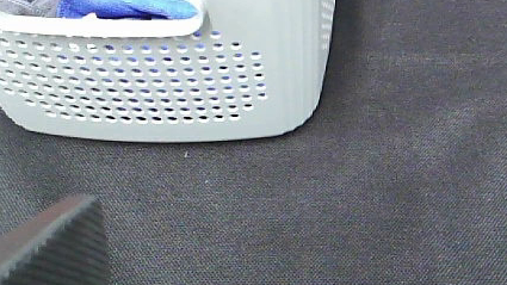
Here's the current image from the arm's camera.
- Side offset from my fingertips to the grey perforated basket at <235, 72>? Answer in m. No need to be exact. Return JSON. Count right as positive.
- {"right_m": -0.06}
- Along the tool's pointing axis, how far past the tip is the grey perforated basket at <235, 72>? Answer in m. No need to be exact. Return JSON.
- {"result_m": 0.24}
